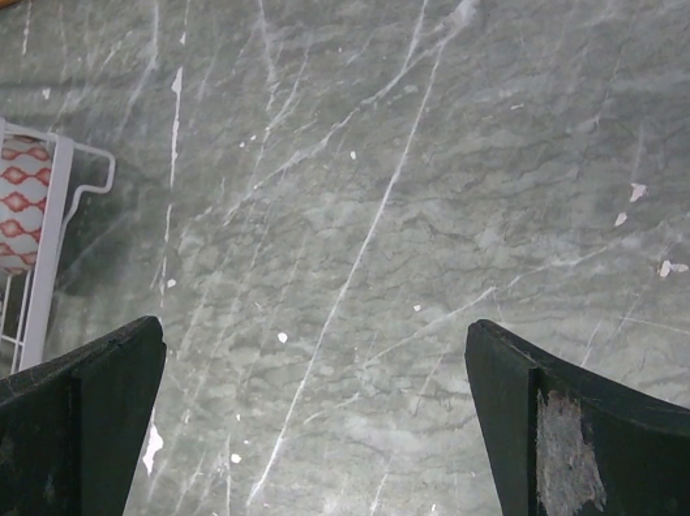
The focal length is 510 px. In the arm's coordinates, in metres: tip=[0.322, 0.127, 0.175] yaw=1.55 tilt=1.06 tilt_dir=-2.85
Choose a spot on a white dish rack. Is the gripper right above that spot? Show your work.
White dish rack: pixel (34, 312)
Going straight down, the gripper lands at: (468, 321)
Gap right in the picture ≈ -0.329 m
Gap up in the picture ≈ 0.004 m
Picture right, in the arm's axes = (cos(yaw), sin(yaw)) = (cos(1.55), sin(1.55)) = (0.021, 1.000)
Picture up, in the arm's axes = (-sin(yaw), cos(yaw)) = (-1.000, 0.021)
Move = gap right · picture right + gap up · picture up = -0.329 · (0.021, 1.000) + 0.004 · (-1.000, 0.021) = (-0.011, -0.329) m
New position = tip + move = (0.322, 0.127) + (-0.011, -0.329) = (0.311, -0.202) m
Distance to move = √((-0.011)² + (-0.329)²) = 0.329 m
Lined up (within 0.02 m)? 0.329 ≥ 0.02, so no
